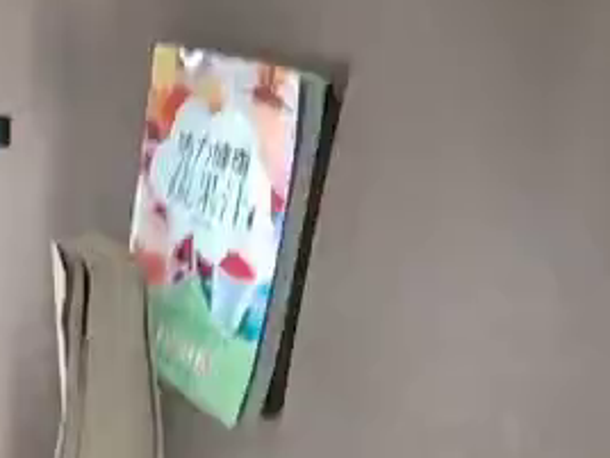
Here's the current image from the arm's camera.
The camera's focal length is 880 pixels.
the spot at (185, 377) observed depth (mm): 643
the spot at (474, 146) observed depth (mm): 494
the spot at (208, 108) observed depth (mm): 617
